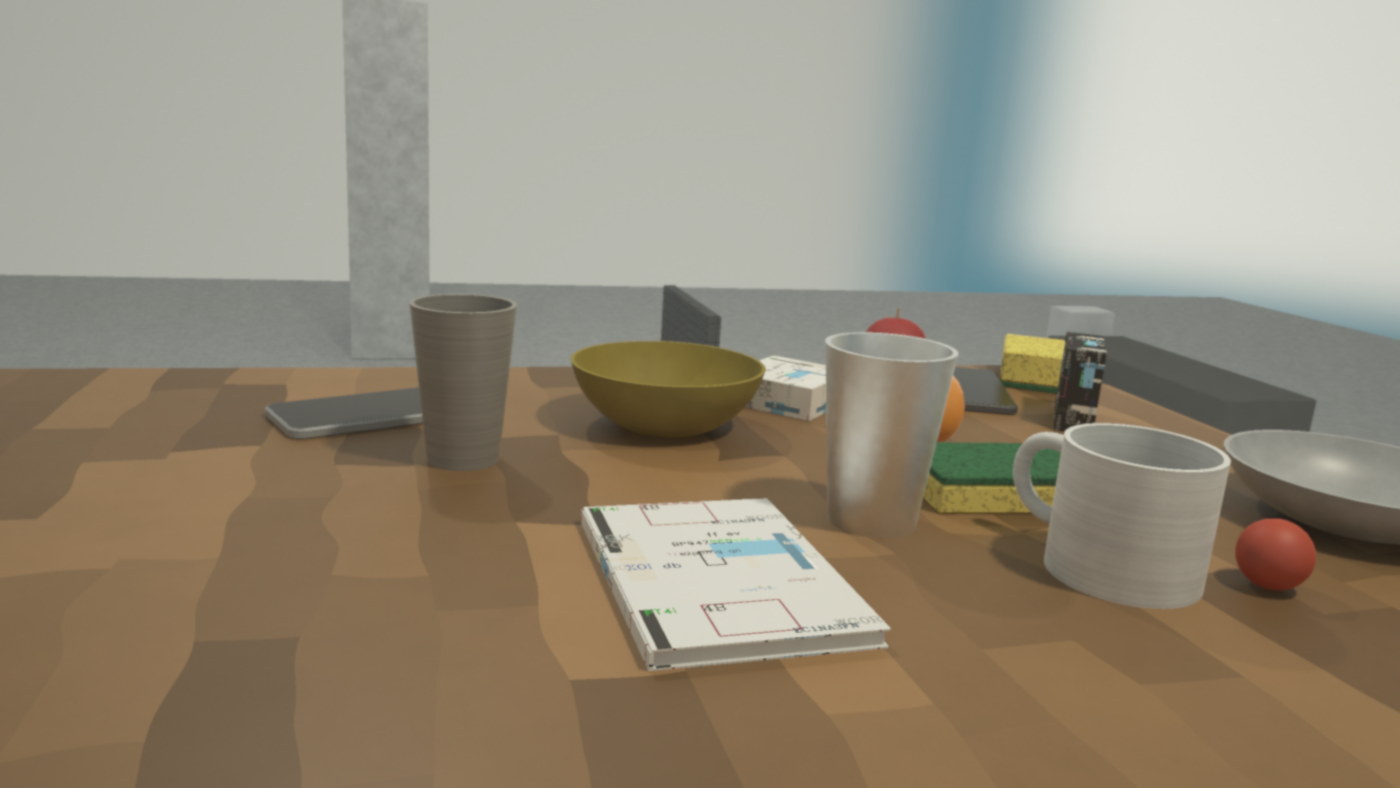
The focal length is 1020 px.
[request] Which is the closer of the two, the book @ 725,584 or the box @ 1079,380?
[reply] Between the book @ 725,584 and the box @ 1079,380, the one more in the foreground is the book.
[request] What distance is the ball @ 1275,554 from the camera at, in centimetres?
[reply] The ball @ 1275,554 has a depth from the camera of 55.7 centimetres.
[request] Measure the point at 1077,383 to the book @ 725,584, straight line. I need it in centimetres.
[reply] As the crow flies, the point at 1077,383 to the book @ 725,584 is 46.6 centimetres.
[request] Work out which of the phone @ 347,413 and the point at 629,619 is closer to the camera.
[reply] The nearer to the camera, of the phone @ 347,413 and the point at 629,619, is the point at 629,619.
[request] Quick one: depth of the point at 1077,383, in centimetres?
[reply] The picture puts the point at 1077,383 at a depth of 85.3 centimetres.
